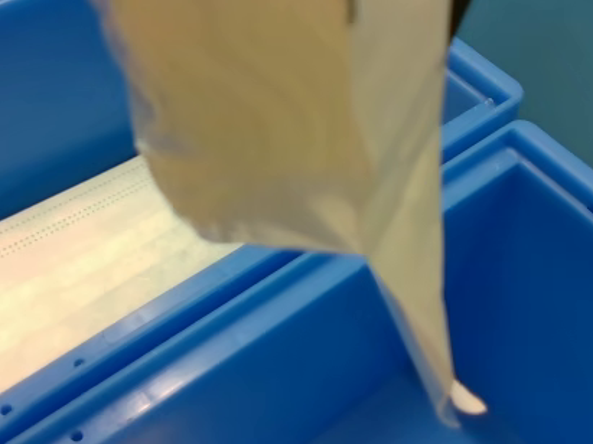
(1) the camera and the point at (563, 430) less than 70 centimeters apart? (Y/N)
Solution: Y
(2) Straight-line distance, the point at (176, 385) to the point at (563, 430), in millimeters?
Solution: Looks like 168 millimeters.
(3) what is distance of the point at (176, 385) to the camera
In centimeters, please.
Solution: Around 22.4 centimeters.
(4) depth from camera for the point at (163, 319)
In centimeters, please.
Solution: About 23.0 centimeters.
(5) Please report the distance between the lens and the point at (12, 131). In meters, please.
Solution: Roughly 0.358 meters.
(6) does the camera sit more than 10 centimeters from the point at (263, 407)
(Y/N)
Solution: Y
